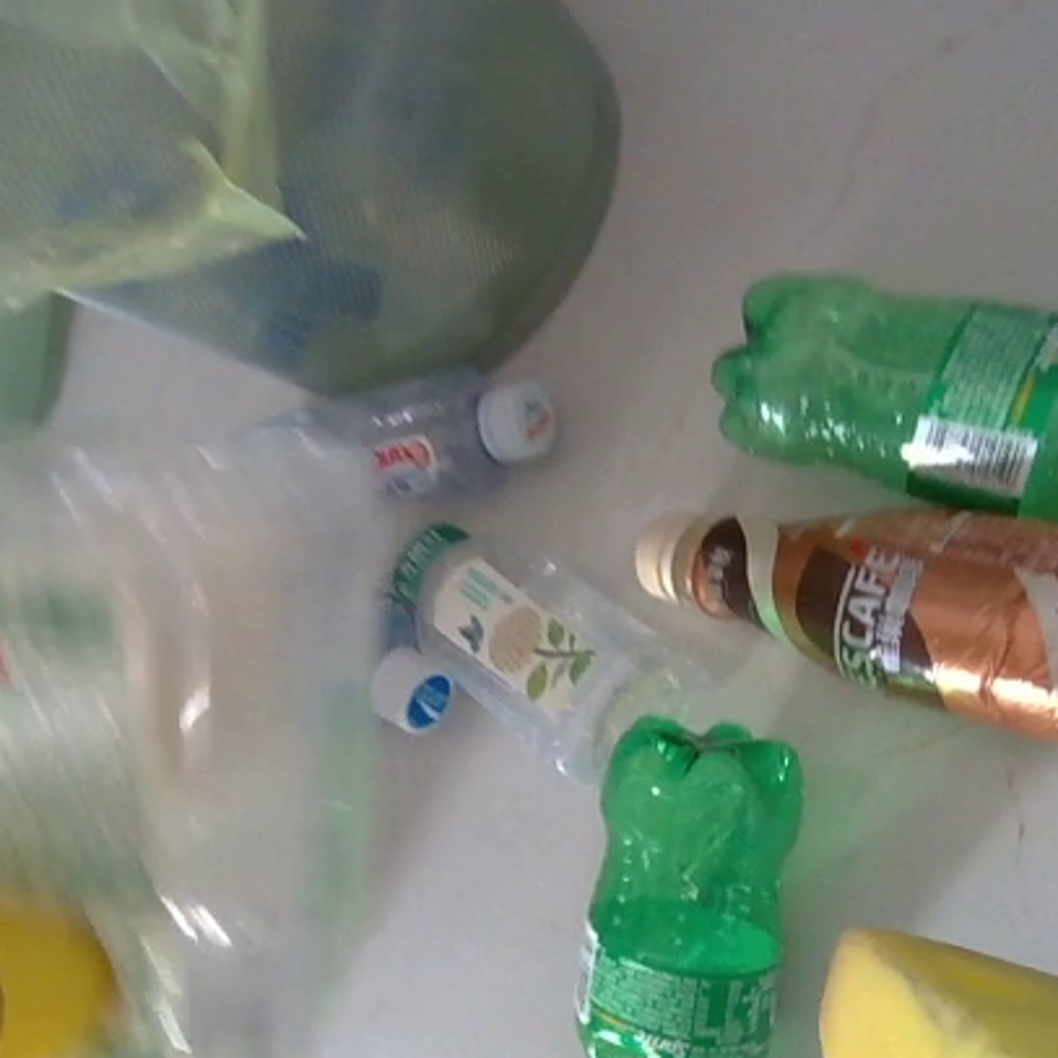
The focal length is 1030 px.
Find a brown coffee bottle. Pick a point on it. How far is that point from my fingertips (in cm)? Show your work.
Where the fingertips would meet: at (412, 978), depth ≈ 9.4 cm
Brown coffee bottle: at (934, 627), depth ≈ 27.5 cm
Forward = object depth − fingertip depth = 27.5 − 9.4 = 18.1 cm
Right of the fingertips ≈ 14.4 cm
Down from the fingertips ≈ -3.0 cm
Straight-line distance = √(forward² + right² + down²) = √(18.1² + 14.4² + (-3.0)²) = 23.3 cm
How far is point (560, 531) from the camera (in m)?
0.433
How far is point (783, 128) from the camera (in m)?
0.401
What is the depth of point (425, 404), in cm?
43.1
